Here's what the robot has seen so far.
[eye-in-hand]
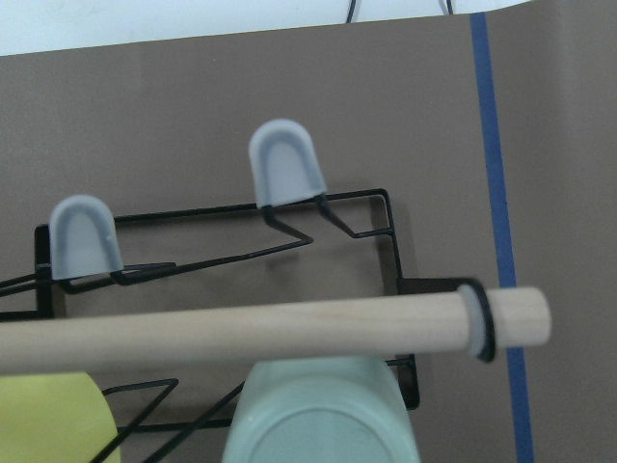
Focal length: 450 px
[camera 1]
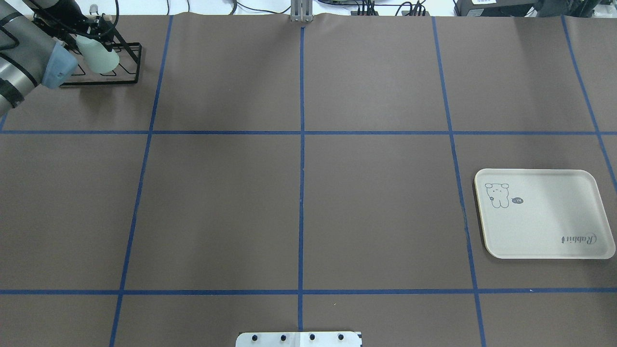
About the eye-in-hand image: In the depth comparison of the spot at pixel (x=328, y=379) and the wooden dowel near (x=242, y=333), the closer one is the wooden dowel near (x=242, y=333).
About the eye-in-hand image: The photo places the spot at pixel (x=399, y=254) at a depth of 289 mm.
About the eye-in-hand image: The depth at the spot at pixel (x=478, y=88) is 297 mm.
